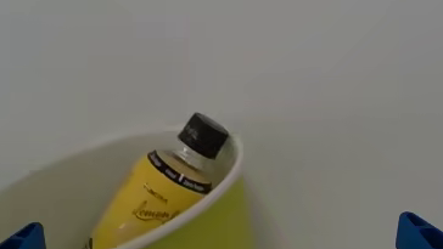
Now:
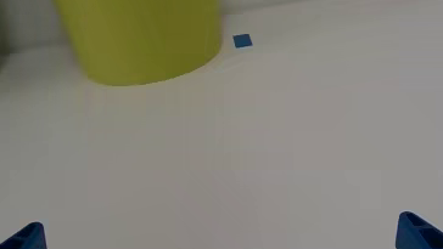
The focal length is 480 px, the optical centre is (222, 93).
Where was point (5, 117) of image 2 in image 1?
out of view
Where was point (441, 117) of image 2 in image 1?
out of view
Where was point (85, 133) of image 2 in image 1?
out of view
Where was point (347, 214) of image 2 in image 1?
out of view
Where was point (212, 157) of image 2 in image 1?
out of view
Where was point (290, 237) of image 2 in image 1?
out of view
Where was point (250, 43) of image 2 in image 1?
out of view
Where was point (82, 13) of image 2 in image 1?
out of view
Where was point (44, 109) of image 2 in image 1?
out of view
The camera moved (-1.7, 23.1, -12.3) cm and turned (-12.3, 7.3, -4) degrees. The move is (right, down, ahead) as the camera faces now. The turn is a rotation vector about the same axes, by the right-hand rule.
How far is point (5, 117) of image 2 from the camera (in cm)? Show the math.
Same point in image 1: out of view, so can't triangulate
Depth ≈ 45.0 cm
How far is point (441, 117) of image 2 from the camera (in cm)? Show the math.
Same point in image 1: out of view, so can't triangulate
Depth ≈ 34.7 cm
